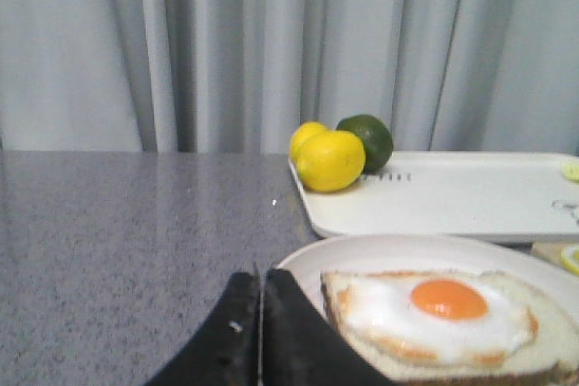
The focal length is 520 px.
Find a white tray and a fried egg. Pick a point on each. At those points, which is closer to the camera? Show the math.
White tray: at (493, 197), depth ≈ 54.1 cm
Fried egg: at (428, 318), depth ≈ 28.3 cm
Compare the depths: 28.3 < 54.1
Closer to the camera: fried egg
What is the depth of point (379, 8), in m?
0.665
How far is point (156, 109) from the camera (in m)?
0.704
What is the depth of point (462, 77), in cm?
70.7
